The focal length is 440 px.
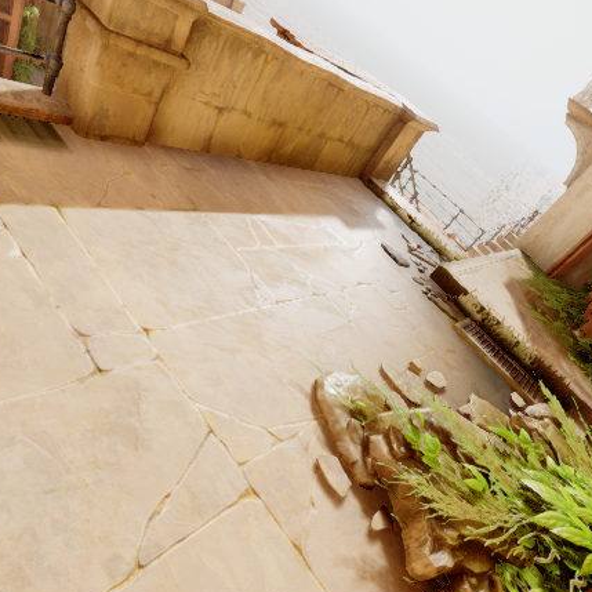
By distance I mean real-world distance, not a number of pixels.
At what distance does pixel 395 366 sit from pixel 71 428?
2223 mm

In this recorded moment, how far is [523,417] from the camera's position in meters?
3.42

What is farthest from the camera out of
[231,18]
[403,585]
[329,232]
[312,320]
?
[329,232]

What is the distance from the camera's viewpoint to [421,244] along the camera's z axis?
594 centimetres

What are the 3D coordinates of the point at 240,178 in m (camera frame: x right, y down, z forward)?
(-0.52, -1.11, 4.34)

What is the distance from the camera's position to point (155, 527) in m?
1.59

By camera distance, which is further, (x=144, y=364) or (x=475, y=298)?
(x=475, y=298)

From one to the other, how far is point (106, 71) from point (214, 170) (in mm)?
1217

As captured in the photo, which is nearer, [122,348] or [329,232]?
[122,348]

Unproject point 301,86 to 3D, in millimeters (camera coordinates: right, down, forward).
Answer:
(63, -2069, 4539)

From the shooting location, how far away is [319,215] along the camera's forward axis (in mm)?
4728

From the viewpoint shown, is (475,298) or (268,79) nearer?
(268,79)

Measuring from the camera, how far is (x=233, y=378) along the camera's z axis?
2345mm

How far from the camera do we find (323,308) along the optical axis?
3374 mm

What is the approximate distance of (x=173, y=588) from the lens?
1468 mm

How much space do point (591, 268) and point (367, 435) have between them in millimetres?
7209

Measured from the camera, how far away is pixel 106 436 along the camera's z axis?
1.76 meters

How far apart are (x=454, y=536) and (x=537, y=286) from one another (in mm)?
6012

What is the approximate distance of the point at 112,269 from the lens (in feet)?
8.16

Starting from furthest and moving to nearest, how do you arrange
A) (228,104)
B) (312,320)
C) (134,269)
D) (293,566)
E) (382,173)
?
(382,173), (228,104), (312,320), (134,269), (293,566)

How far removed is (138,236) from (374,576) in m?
2.30

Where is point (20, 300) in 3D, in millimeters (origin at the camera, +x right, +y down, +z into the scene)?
(-1237, 25, 2032)

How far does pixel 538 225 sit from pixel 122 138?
7780 mm
